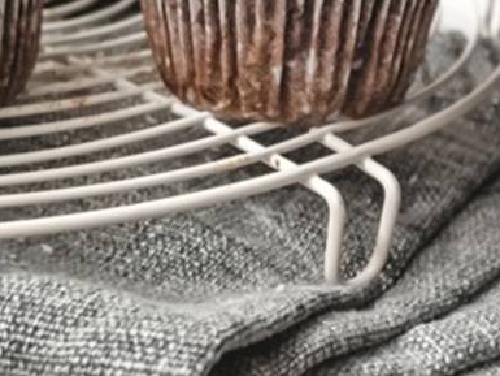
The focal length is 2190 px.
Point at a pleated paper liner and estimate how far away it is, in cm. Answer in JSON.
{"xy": [290, 18], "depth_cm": 46.1}
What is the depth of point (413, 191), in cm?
47.0
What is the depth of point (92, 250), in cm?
43.4
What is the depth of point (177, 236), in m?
0.439
